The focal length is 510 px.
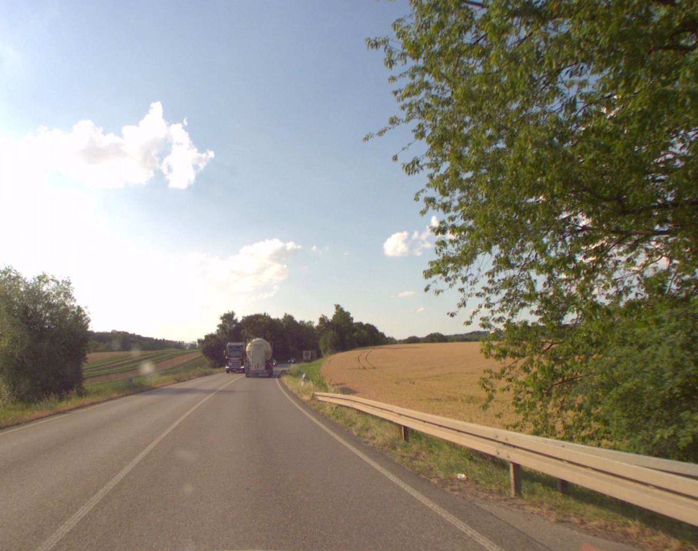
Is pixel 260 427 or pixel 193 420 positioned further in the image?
pixel 193 420

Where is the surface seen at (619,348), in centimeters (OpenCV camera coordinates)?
(387, 115, 869)

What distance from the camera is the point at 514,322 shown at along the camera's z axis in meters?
13.5

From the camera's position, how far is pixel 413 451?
29.1ft

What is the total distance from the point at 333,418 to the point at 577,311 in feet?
21.9

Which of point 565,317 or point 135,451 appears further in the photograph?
point 565,317

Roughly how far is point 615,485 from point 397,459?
4092 mm

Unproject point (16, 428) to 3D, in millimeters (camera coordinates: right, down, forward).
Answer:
(-7938, 3519, 10399)

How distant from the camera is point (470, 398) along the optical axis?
135ft

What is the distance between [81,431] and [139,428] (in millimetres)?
1336

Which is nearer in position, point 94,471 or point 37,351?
point 94,471

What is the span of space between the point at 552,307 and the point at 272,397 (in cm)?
1241

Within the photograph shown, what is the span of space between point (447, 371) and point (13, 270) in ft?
179

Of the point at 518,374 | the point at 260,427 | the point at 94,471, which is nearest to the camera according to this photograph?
the point at 94,471

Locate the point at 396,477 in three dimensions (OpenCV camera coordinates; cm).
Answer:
(60, 265, 678)

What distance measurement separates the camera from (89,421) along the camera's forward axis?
1193cm

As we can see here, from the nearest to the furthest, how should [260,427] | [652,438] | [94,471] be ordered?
[94,471] < [652,438] < [260,427]

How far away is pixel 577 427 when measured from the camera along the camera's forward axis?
32.4ft

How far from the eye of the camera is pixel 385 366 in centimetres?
8040

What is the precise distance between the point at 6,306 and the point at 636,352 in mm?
28886

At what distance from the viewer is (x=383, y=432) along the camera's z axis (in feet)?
34.4

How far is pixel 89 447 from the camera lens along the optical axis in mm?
8211

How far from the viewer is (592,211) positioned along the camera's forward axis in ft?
32.0
